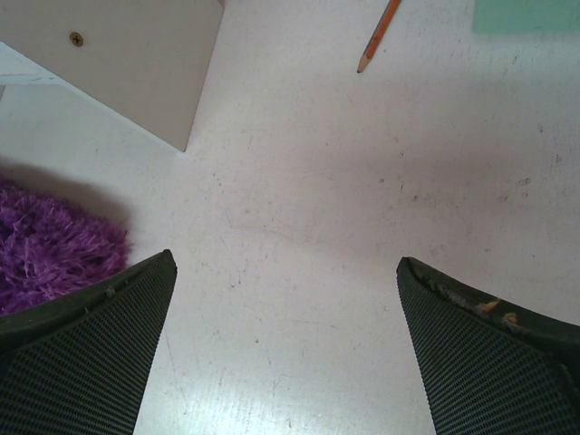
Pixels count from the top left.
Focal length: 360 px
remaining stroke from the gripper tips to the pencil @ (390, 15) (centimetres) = 20.8
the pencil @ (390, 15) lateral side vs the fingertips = right
